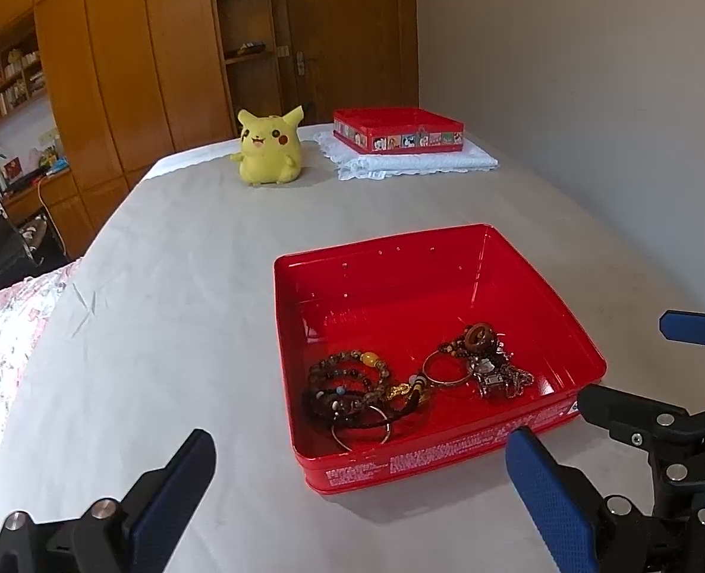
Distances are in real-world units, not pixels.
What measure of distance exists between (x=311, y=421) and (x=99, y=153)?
2.287 m

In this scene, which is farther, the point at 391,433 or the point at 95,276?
the point at 95,276

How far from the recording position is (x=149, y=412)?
0.992ft

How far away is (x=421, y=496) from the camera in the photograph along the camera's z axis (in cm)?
23.3

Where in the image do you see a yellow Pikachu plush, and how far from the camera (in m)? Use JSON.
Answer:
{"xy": [267, 147], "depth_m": 0.633}

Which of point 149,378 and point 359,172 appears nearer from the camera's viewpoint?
point 149,378

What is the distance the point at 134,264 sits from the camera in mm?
521

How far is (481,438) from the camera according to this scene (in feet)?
0.758

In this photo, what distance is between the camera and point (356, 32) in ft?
7.079

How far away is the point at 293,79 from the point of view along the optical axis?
89.81 inches

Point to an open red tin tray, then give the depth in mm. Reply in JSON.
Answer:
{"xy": [531, 293], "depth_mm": 336}

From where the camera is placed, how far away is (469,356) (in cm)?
32.1

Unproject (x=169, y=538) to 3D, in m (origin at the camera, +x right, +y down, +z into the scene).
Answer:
(-0.048, 0.062, 0.068)

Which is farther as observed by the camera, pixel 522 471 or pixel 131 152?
pixel 131 152

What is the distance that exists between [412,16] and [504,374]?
9.152 feet

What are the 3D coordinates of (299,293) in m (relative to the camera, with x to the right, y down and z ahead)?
(-0.058, 0.008, 0.399)

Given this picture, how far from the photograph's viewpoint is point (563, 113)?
1146mm

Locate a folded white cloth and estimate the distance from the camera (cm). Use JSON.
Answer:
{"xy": [409, 159], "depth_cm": 69.9}

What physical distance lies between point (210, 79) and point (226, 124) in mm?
300

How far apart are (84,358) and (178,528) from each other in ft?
1.354

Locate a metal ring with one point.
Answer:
(445, 368)
